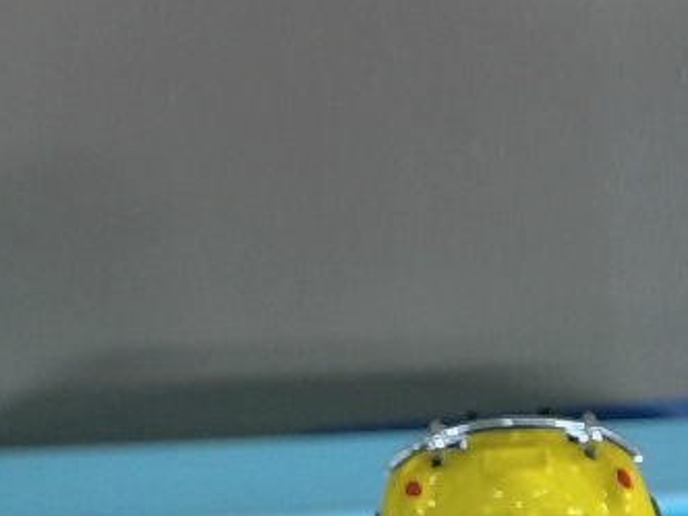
<question>Could you estimate how far the spot at (185, 357) is from the camera? (Unit: millimeters) No need to be exact.</question>
<answer>366 millimetres.</answer>
<question>Could you estimate how far the spot at (245, 81) is from the camera? (Unit: millimeters) No need to be exact.</question>
<answer>354 millimetres.</answer>
<question>Could you estimate how far the spot at (231, 133) is from the camera? (Unit: millimeters) No need to be exact.</question>
<answer>356 millimetres.</answer>
<question>Could you estimate how far the spot at (19, 299) is from the camera? (Unit: millimeters) No need to be exact.</question>
<answer>363 millimetres.</answer>
<question>Could you estimate how far the spot at (643, 332) is from the camera? (Unit: millimeters) No need to be exact.</question>
<answer>366 millimetres.</answer>
<question>Could you estimate how far the spot at (218, 38) is from the camera? (Unit: millimeters) No need to be exact.</question>
<answer>352 millimetres.</answer>
<question>Determine the distance from the spot at (231, 133) to the spot at (19, 299). (Unit: millimeters) No need to be exact.</question>
<answer>97 millimetres.</answer>
